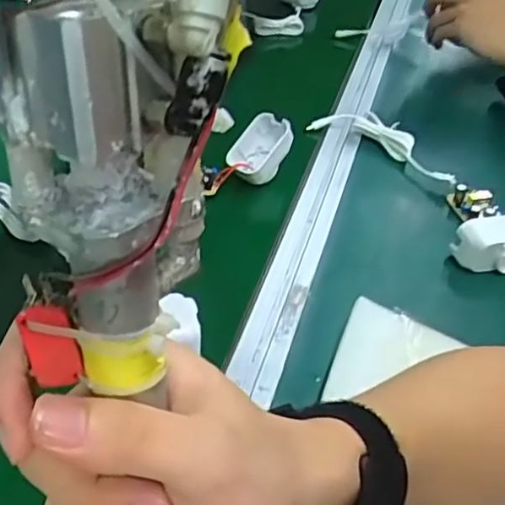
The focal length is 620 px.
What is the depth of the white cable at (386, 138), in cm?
71.2
